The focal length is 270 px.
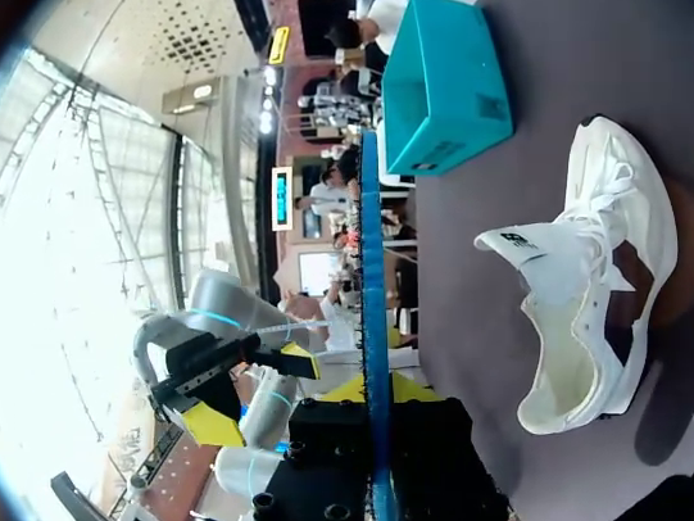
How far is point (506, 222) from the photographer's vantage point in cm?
38.0

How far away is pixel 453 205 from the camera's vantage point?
593 millimetres

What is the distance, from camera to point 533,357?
0.998 feet

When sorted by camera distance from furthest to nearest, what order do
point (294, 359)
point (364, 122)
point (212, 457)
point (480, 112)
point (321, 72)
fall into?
point (321, 72)
point (364, 122)
point (212, 457)
point (480, 112)
point (294, 359)

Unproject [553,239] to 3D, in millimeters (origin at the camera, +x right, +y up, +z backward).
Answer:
(128, 15, -133)

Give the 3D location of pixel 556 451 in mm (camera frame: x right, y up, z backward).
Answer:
(273, -258, -211)

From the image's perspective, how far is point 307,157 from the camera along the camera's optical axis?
629.6 centimetres

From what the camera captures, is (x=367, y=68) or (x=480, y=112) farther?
(x=367, y=68)

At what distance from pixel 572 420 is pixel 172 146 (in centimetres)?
732.0

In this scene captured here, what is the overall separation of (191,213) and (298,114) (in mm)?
3510

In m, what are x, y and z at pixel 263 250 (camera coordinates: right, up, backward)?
(-2.205, 0.266, -6.906)

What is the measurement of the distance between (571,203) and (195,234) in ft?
23.379

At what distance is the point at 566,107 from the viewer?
0.201m

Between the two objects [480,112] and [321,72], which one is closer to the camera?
[480,112]

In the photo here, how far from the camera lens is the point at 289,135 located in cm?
604.4

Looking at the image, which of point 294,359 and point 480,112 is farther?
point 480,112

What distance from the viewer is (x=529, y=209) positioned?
12.42 inches

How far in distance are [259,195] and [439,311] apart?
662.5 cm

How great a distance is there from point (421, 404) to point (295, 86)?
6.756 metres

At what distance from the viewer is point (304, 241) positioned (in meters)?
6.528

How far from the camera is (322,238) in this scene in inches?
254.27

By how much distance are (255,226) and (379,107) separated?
4256mm

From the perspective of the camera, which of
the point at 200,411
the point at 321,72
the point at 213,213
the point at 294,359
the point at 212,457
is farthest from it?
the point at 213,213
